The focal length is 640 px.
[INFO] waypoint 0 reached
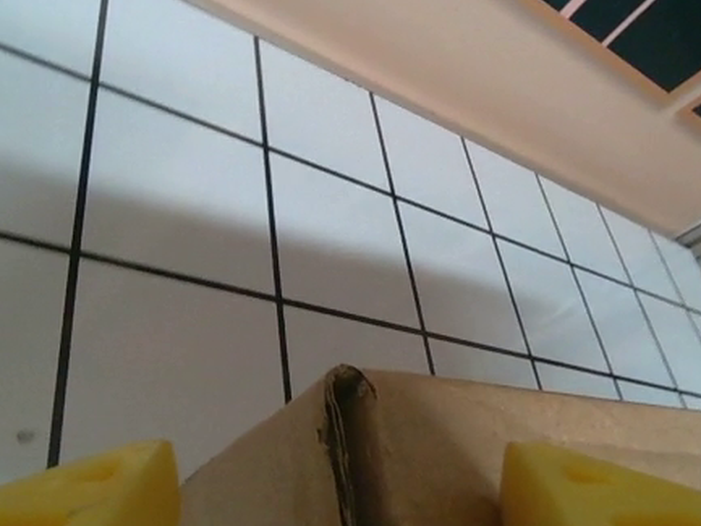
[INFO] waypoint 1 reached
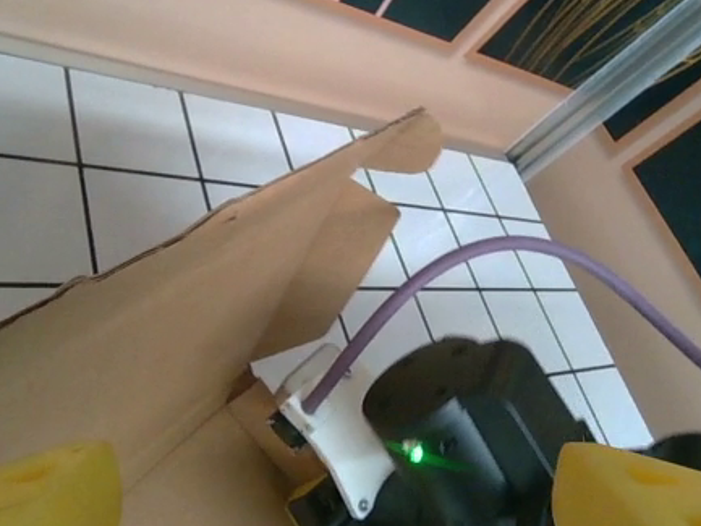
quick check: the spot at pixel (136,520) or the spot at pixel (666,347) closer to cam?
spot at pixel (136,520)
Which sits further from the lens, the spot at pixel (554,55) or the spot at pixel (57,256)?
spot at pixel (554,55)
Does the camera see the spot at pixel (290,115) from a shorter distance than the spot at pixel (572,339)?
Yes
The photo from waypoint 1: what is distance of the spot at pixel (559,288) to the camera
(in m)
0.778
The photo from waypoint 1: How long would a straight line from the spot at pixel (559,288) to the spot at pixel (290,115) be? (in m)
0.384
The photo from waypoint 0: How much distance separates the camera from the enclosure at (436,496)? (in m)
0.089
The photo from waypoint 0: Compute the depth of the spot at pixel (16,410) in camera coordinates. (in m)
0.215
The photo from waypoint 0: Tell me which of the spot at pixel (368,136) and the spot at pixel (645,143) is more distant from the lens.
spot at pixel (645,143)
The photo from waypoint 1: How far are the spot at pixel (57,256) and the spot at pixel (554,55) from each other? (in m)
0.615
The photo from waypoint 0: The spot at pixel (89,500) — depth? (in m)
0.073
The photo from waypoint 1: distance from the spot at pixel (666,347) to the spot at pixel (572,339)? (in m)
0.139
